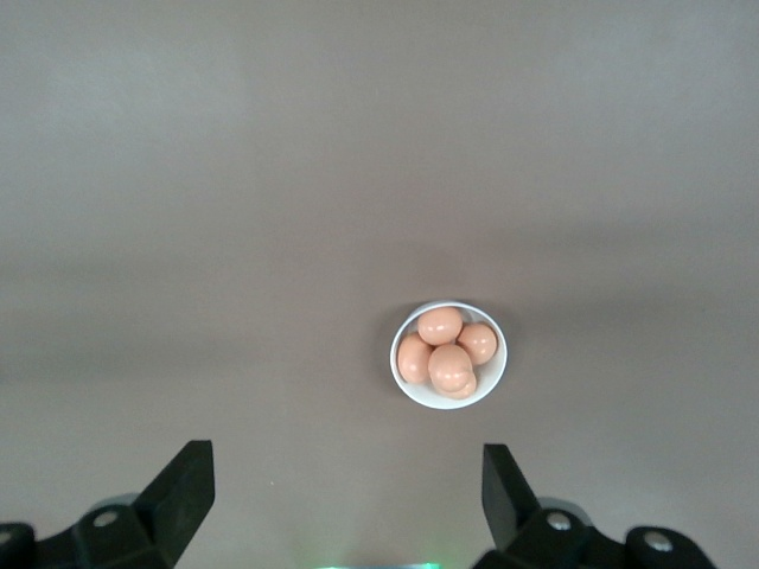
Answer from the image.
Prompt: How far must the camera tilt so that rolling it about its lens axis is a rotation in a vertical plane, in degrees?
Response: 73 degrees.

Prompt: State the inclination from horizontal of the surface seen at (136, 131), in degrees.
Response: 0 degrees.

